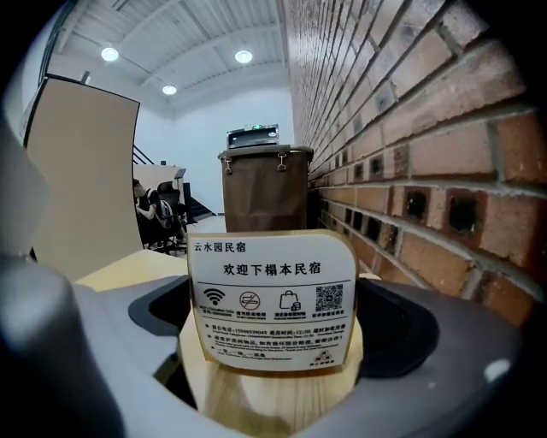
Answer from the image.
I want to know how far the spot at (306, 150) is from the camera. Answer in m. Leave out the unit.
0.46
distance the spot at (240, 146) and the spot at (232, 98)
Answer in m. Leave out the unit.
2.22
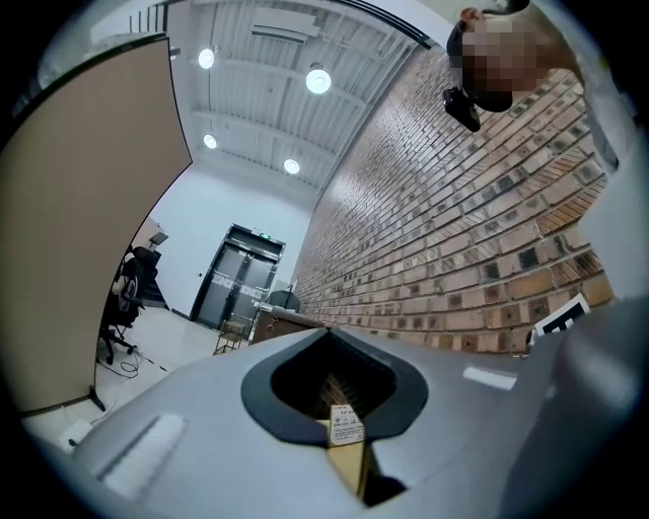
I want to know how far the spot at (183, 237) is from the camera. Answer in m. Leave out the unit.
3.94
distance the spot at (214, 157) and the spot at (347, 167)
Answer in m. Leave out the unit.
6.42
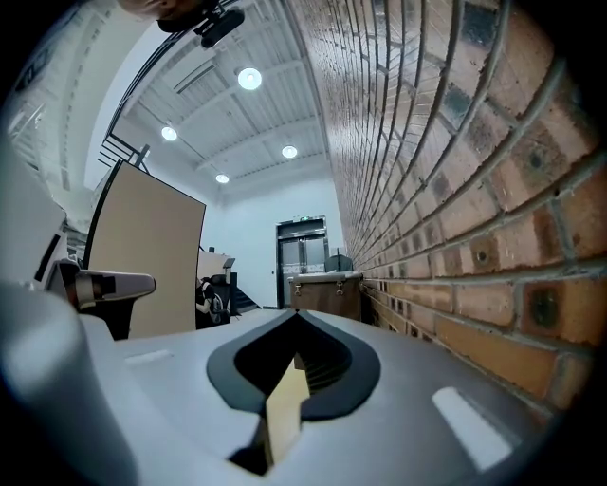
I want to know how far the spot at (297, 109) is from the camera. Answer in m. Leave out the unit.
3.87
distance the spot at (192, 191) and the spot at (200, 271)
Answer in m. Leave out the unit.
4.18
